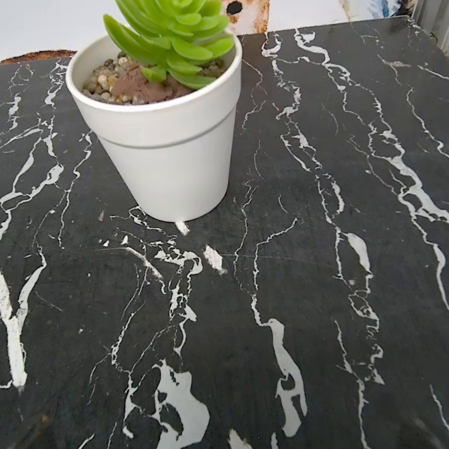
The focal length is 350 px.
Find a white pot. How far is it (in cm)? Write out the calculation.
Location: (167, 142)
Edge pixels: (91, 129), (233, 128)
Size in pixels = sqrt((233 - 91)^2 + (129 - 128)^2) = 142 px
Physical size: about 7.2 cm
Depth = focal length * physical size / size in pixels = 350 * 7.2 / 142 = 17.7 cm
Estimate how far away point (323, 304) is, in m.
0.190
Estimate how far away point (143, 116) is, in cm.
16.0
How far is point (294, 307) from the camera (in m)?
0.190
